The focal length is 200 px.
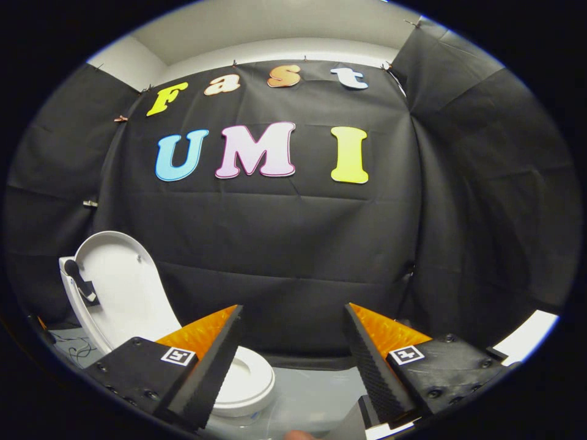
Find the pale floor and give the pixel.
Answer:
(309, 397)

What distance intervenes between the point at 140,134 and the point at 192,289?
1.143 meters

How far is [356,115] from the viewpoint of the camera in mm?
771

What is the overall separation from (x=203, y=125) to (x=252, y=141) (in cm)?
33.3

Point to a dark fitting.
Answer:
(80, 284)

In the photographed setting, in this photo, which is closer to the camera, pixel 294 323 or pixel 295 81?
pixel 294 323

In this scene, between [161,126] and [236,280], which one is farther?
[161,126]

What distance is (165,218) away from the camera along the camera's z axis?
2.635ft

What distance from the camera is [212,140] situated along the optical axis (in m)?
0.829

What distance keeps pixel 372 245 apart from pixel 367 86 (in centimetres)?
93.0

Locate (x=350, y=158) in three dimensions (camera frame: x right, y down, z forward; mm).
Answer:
(226, -286, 752)

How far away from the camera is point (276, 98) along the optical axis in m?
0.832

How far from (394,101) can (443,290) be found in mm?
1005

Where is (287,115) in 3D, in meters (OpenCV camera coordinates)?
(-0.031, -0.557, 0.810)

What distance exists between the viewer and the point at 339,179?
748 millimetres

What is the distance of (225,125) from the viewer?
836 millimetres

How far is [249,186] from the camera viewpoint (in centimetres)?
77.8

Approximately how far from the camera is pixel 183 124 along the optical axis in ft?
2.843

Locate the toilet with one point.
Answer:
[242, 382]

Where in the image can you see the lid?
(120, 287)
